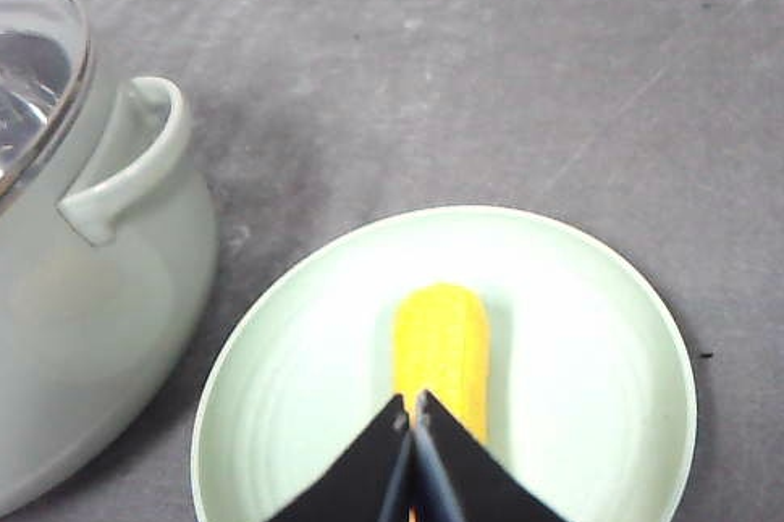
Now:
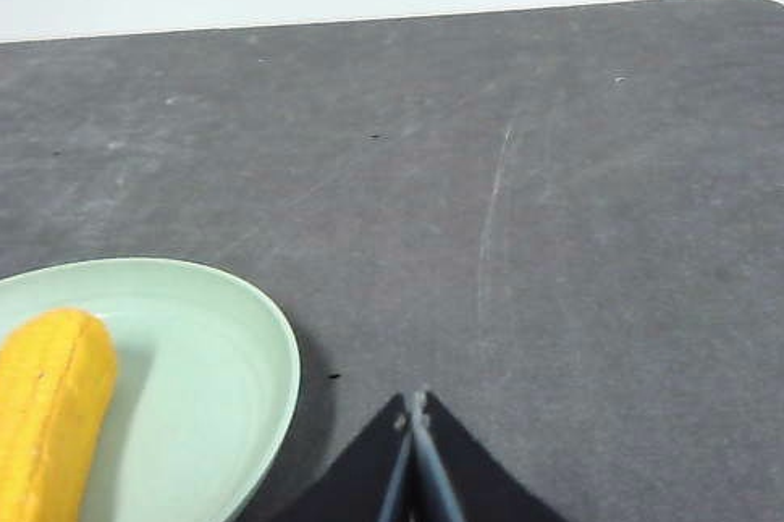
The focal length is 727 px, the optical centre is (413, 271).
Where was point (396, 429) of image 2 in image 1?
on the gripper
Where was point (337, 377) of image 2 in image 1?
[709, 357]
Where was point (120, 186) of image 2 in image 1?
[430, 84]
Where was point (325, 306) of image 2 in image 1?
[682, 260]
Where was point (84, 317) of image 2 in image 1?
[464, 294]
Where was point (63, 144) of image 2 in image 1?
[360, 23]
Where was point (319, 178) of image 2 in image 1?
[646, 73]
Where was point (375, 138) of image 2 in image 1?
[708, 9]
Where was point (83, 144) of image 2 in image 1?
[379, 23]
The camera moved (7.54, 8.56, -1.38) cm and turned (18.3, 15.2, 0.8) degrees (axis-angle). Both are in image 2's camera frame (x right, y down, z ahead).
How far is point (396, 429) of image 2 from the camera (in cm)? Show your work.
In image 1: it moves with the camera, so can't triangulate
Estimated depth ≈ 11.2 cm
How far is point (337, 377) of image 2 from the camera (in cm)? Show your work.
In image 1: (709, 357)
Lens distortion: small
Corrected for the turn = (709, 357) rotated by (-18.3, -15.2, -0.8) degrees = (519, 593)
Disparity in y = 593 - 377 = 216 px
Pixels from centre = 593 - 271 = 322 px
Depth = (focal length · move down - pixels from centre · move ahead) / disparity = (727 · 8.56 - 322 · (-1.38)) / 216 = (6223.12 - (-444.36)) / 216 = 6667.48 / 216 = 30.9 cm
